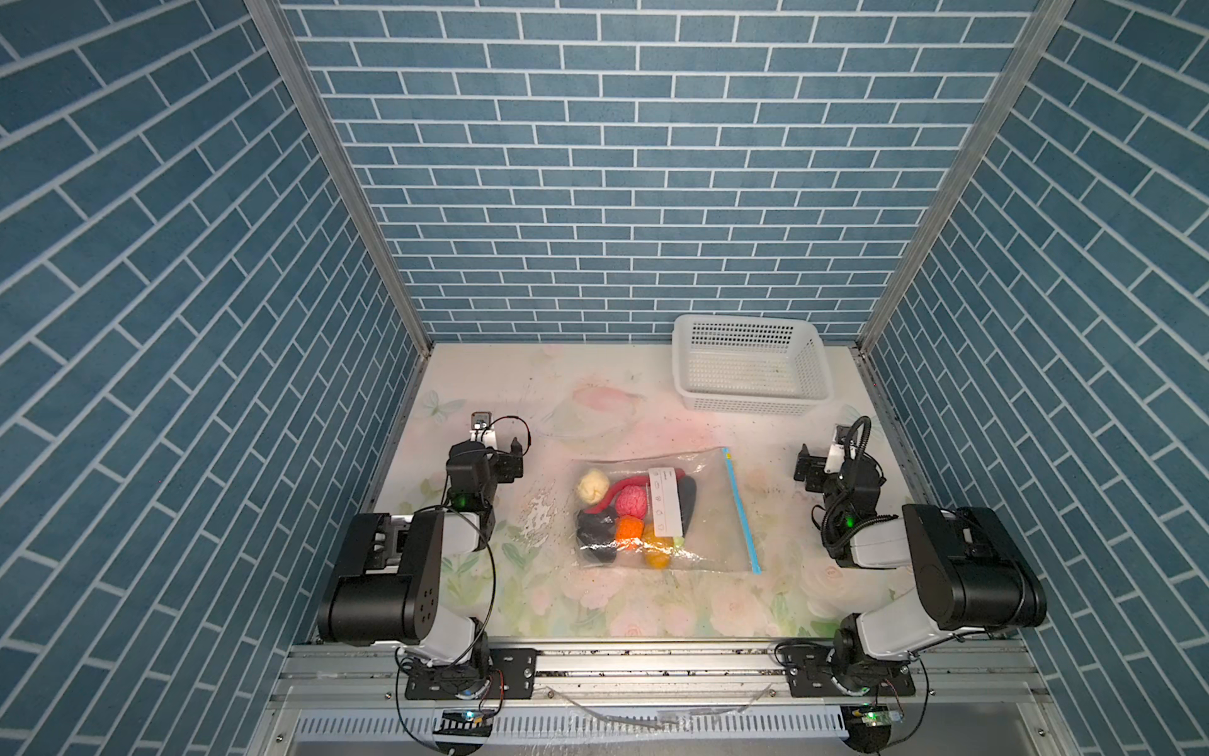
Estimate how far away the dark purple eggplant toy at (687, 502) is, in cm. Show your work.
Actual span ≈ 11.5 cm
Edges: (687, 474), (687, 530)
Apparent span = 530 − 474 = 56 px
Focal length ≈ 460 px
Depth = focal length × actual span ÷ apparent span = 460 × 11.5 ÷ 56 = 94.5 cm
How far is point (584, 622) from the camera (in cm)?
80.7
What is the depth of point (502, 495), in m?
0.954
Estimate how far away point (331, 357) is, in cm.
87.8
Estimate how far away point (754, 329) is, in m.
1.164
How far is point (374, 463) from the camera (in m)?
1.047
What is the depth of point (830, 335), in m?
1.265
